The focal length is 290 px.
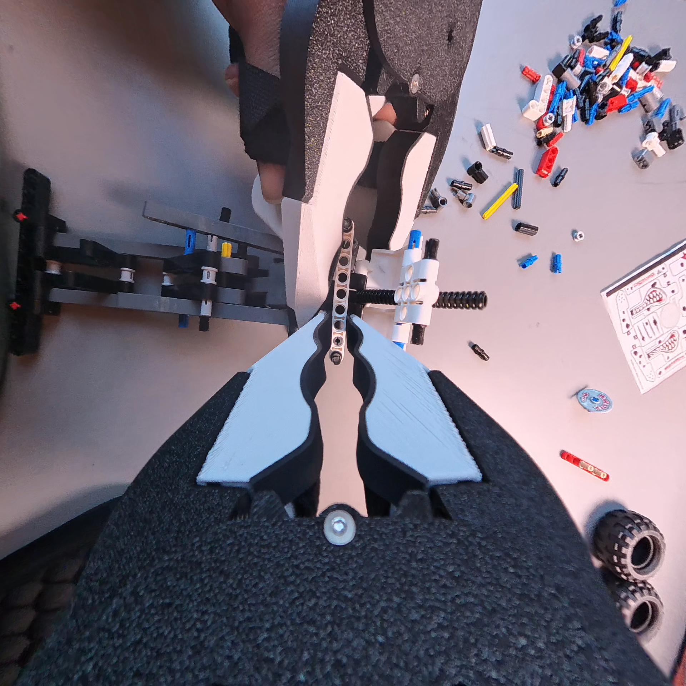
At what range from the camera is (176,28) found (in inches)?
7.15

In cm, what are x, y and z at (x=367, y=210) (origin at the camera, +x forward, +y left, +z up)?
(16.7, -1.4, 7.7)

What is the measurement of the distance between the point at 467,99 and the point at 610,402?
10.72 inches

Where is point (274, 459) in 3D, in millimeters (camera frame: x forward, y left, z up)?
(67, 16, -27)

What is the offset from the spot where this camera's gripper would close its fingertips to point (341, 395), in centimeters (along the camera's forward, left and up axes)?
(5.9, 0.1, -5.3)

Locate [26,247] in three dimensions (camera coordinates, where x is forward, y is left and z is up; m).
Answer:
(0.157, 0.173, 0.052)

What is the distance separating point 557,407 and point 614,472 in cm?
9.2

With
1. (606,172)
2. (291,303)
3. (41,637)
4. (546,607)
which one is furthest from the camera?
(606,172)

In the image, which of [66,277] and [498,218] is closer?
[66,277]

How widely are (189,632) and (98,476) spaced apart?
0.648 ft

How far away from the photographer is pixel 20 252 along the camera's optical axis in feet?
0.514

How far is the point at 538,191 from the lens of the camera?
0.240 metres

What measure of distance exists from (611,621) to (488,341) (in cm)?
21.1

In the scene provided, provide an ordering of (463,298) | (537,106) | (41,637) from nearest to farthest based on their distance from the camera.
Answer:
(463,298) < (41,637) < (537,106)

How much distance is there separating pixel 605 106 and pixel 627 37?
0.070m

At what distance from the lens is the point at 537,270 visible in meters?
0.243

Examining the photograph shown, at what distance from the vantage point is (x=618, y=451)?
268 millimetres

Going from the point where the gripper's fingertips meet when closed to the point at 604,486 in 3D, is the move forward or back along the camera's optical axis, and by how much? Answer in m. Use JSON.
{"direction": "forward", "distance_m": 0.113}

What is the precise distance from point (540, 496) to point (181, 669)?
2.66 inches

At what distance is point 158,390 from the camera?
0.186 meters

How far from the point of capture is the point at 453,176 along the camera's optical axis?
224mm

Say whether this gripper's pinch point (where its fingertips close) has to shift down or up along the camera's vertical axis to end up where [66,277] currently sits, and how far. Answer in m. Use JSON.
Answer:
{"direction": "up", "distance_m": 0.020}

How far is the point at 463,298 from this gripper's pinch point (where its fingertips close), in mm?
61

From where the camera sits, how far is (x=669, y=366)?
0.274 meters

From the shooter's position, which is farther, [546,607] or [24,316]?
[24,316]

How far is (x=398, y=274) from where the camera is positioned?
15.3 centimetres

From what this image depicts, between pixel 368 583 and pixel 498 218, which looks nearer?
pixel 368 583
